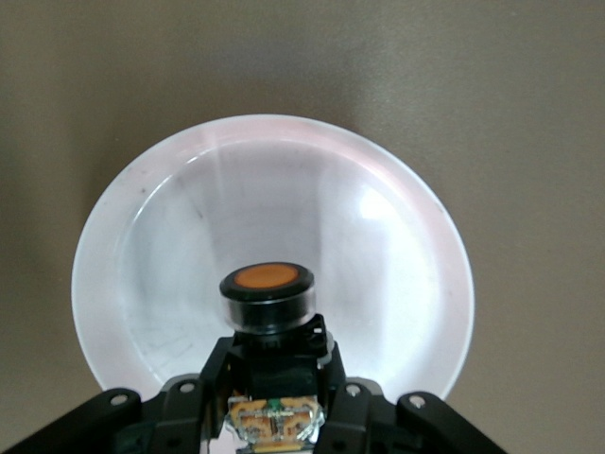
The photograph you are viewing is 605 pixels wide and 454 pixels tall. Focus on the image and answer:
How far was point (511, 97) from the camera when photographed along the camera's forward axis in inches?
6.22

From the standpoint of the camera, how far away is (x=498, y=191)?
0.169 metres

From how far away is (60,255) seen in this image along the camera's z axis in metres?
0.181

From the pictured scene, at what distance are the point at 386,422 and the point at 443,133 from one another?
4.72 inches

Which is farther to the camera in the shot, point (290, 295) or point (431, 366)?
point (431, 366)

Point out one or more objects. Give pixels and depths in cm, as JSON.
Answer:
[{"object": "orange switch", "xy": [267, 283], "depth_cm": 13.6}, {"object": "pink plate", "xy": [284, 189], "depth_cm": 16.7}]

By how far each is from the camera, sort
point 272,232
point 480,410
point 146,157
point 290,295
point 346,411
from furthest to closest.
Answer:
point 480,410
point 272,232
point 146,157
point 290,295
point 346,411

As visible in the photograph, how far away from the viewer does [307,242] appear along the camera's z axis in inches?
6.85

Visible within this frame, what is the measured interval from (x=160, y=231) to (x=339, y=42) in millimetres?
117

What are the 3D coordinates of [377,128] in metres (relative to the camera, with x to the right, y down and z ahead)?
(0.032, -0.045, 0.163)

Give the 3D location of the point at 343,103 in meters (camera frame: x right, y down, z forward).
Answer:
(0.017, -0.055, 0.160)

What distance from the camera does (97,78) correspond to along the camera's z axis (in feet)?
0.520

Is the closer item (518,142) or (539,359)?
(518,142)

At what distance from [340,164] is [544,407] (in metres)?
0.177

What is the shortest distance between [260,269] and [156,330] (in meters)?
0.079

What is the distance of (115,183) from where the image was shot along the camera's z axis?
0.508 feet

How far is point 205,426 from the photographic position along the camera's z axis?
0.364ft

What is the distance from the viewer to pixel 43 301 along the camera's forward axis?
18.8 centimetres
